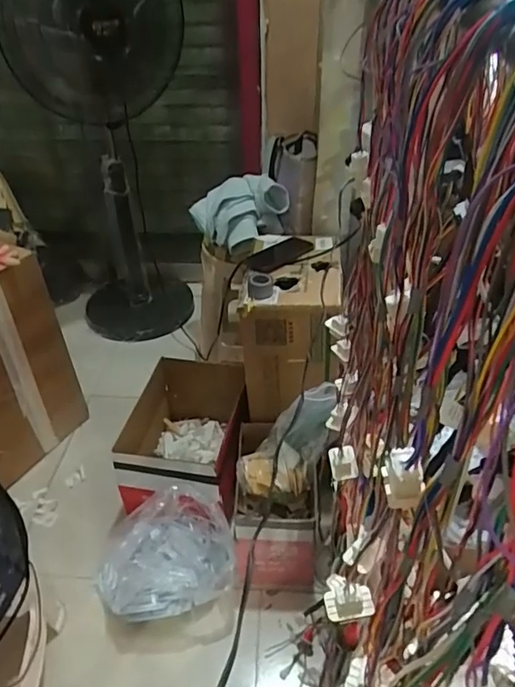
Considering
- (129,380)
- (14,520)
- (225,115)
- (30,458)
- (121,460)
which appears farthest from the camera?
(225,115)

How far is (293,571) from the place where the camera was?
1.186 metres

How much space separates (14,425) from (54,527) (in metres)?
0.290

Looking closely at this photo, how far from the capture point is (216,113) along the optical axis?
2527mm

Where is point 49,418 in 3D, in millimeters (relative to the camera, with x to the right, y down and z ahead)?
(-613, 223, 1559)

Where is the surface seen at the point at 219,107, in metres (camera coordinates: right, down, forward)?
(-0.183, -1.134, 2.540)

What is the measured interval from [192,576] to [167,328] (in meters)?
1.064

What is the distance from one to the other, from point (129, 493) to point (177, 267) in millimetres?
1363

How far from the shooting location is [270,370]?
123.7 centimetres

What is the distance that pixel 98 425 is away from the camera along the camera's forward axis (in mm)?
1673

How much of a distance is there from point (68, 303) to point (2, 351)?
3.017 feet

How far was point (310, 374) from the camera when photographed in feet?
3.867

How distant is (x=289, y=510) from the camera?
3.927 ft

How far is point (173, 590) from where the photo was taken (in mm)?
1112

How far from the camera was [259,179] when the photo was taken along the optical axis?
1.625m

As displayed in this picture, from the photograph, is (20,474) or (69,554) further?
(20,474)

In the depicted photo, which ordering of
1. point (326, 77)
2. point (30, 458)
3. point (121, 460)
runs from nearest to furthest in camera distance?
point (121, 460) < point (326, 77) < point (30, 458)

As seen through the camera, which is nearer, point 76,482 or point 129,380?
point 76,482

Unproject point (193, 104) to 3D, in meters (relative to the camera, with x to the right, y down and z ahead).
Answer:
(-0.291, -1.080, 2.383)

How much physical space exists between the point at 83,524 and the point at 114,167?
4.092 ft

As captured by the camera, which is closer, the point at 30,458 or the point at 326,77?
the point at 326,77

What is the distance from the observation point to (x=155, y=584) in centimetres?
111.1

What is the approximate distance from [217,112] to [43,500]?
1.935m
